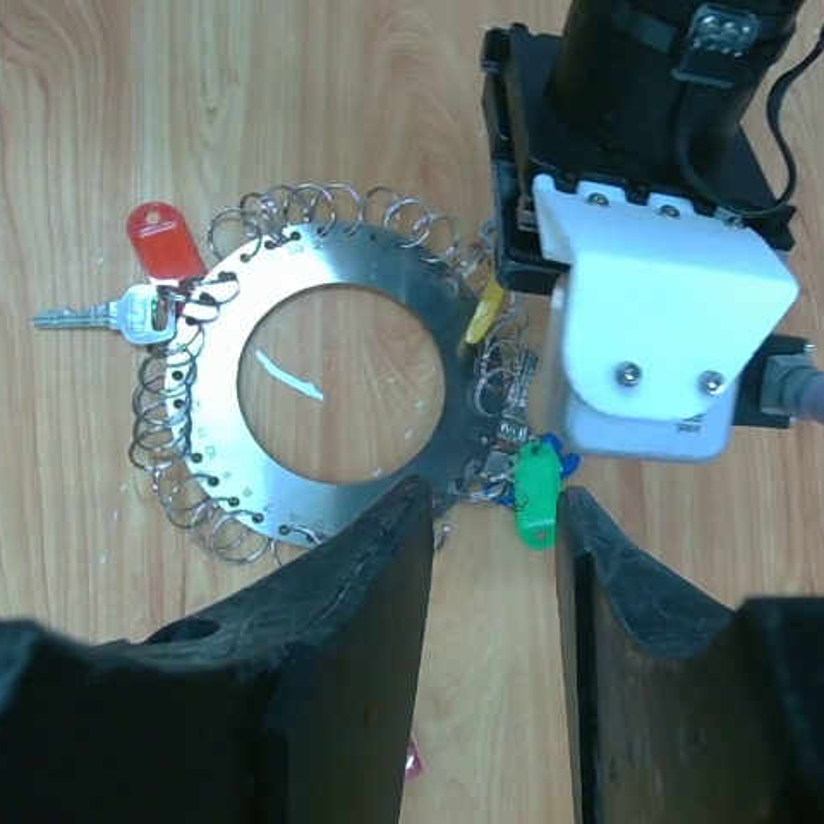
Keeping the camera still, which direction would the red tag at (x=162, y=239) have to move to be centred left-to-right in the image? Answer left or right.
Right

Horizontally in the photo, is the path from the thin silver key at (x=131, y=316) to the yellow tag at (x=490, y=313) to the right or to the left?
Right

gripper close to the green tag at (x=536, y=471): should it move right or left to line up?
Right

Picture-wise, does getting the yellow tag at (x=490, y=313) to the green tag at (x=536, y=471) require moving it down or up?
Down

